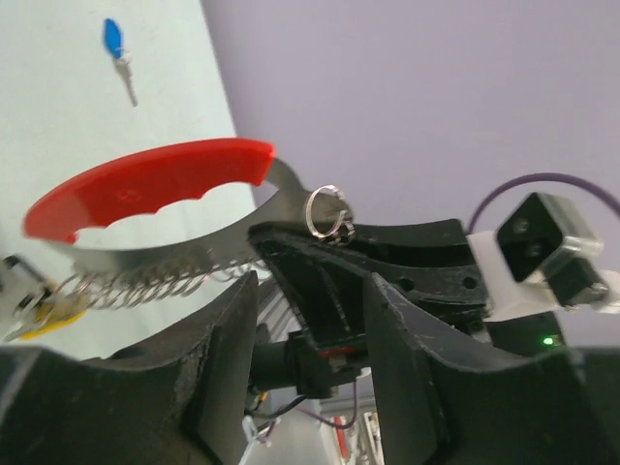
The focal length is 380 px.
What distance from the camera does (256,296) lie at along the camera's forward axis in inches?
5.57

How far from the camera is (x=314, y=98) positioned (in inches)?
29.99

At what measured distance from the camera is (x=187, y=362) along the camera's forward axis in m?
0.068

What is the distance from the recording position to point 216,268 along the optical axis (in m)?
0.199

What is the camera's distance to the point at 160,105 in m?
0.474

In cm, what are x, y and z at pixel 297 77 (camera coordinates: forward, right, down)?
(76.1, -3.1, -32.0)

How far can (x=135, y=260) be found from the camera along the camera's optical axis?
19.1 centimetres

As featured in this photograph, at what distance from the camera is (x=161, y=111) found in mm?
473

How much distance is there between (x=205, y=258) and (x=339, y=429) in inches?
34.70

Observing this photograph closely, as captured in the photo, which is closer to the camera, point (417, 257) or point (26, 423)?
point (26, 423)

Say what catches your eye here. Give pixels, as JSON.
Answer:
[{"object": "small split ring", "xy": [327, 212]}]

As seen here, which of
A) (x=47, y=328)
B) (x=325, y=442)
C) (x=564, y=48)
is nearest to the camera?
(x=47, y=328)

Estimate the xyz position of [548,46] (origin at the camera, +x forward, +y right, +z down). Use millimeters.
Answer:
(671, 422, -340)

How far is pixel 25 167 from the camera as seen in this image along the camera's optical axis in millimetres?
270

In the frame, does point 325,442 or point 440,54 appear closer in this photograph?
point 440,54

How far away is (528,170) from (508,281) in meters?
0.595

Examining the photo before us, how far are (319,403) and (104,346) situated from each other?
634 mm

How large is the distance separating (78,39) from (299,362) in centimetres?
42.7
